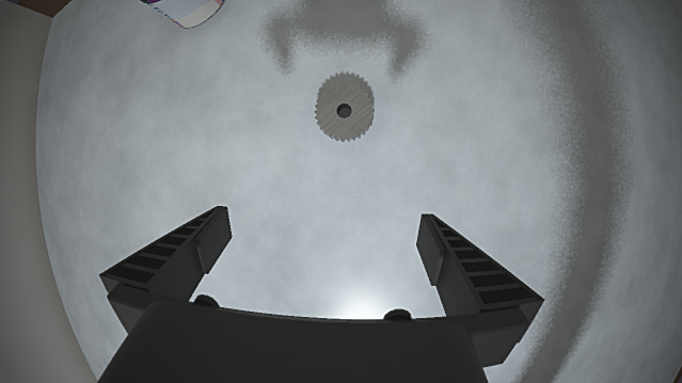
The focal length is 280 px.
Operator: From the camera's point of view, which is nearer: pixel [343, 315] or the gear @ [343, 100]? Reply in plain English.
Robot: Of pixel [343, 315] and the gear @ [343, 100], the one in front from the camera's view is the gear @ [343, 100].
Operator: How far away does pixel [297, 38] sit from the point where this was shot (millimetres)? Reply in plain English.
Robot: The depth of pixel [297, 38] is 203 millimetres.
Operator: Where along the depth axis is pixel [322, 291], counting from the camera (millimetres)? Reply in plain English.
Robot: From the look of it, pixel [322, 291] is 221 millimetres from the camera.
